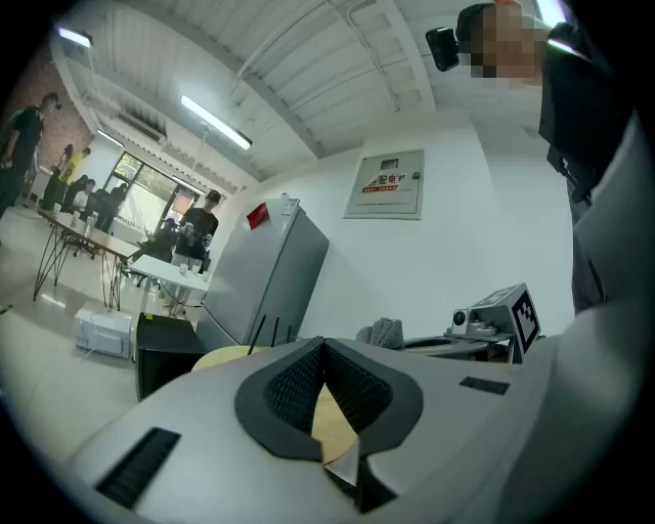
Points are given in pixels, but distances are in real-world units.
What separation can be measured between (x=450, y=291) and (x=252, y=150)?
10.643 feet

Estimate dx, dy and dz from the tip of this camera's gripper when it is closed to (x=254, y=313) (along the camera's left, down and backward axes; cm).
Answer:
(36.8, 22.1, -61.1)

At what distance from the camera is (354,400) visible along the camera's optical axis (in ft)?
0.214

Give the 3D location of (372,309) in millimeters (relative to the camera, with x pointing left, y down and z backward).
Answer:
(-229, 245, -720)

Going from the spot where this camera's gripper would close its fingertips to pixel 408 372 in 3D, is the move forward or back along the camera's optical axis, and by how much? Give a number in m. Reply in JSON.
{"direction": "back", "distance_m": 0.056}

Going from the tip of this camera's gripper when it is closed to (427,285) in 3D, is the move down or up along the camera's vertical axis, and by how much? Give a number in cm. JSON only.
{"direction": "down", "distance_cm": 6.1}

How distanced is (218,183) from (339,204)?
12.691ft

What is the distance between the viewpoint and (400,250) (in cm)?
74.2

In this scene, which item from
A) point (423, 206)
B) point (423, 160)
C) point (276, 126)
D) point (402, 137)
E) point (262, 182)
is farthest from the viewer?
point (262, 182)

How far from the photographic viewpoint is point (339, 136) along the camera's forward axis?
166.0 centimetres

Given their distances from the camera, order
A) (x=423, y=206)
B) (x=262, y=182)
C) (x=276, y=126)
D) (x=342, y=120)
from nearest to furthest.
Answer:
1. (x=423, y=206)
2. (x=342, y=120)
3. (x=276, y=126)
4. (x=262, y=182)

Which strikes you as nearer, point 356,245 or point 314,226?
point 356,245

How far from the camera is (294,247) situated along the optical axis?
0.900 meters

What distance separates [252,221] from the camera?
0.893 metres

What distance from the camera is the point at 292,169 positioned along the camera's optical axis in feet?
7.490

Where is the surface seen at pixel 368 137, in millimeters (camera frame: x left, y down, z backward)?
(-430, -1205, -1257)

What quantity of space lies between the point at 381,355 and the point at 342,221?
1017 millimetres

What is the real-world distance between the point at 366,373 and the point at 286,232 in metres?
0.797

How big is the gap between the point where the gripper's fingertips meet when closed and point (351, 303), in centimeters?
71.5

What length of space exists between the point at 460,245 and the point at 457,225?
106 millimetres

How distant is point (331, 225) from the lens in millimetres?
1153

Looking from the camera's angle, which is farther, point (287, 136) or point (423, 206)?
point (287, 136)

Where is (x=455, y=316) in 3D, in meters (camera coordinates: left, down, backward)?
(-0.165, 0.072, -0.155)

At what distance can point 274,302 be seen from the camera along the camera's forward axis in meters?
0.856

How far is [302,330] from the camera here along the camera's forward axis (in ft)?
2.929

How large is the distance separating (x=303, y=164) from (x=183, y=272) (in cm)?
210.7

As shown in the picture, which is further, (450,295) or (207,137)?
(207,137)
